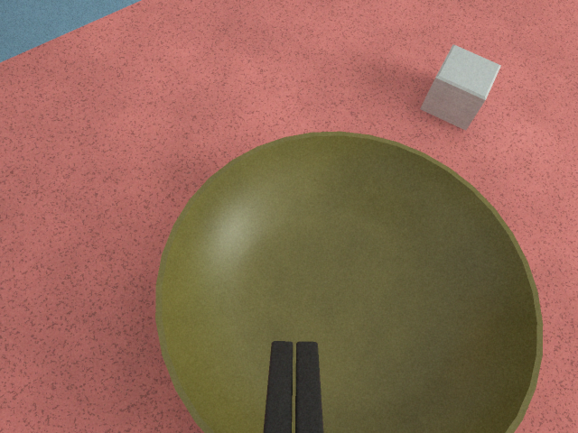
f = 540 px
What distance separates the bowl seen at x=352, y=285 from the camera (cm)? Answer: Roughly 31.2cm
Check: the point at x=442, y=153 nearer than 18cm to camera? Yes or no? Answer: No
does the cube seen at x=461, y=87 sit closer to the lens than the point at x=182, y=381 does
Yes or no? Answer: No
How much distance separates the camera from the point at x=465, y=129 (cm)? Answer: Roughly 37.7cm
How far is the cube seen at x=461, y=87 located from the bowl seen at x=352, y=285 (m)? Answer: Roughly 0.150m
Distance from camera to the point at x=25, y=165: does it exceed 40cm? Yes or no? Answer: No
